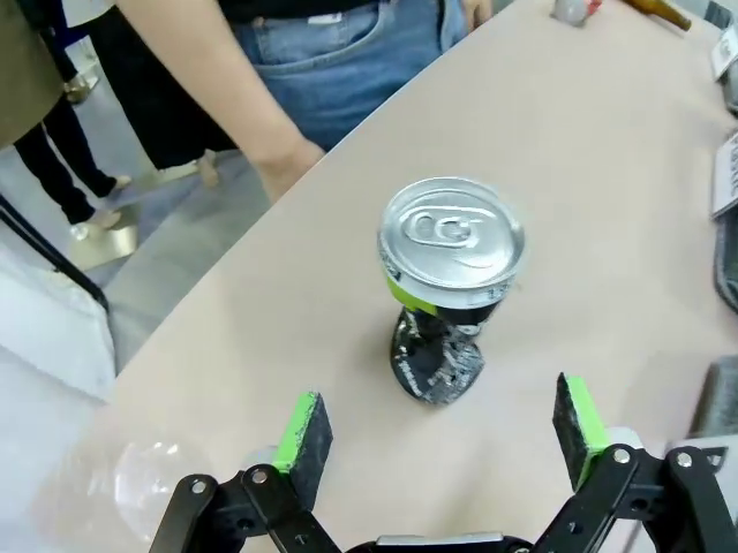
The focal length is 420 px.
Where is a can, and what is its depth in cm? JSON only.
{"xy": [452, 242], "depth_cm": 14.8}
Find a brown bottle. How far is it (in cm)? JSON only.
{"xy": [670, 16], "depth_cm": 46.1}
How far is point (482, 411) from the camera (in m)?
0.237
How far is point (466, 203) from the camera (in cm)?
15.8
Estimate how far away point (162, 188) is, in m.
1.599
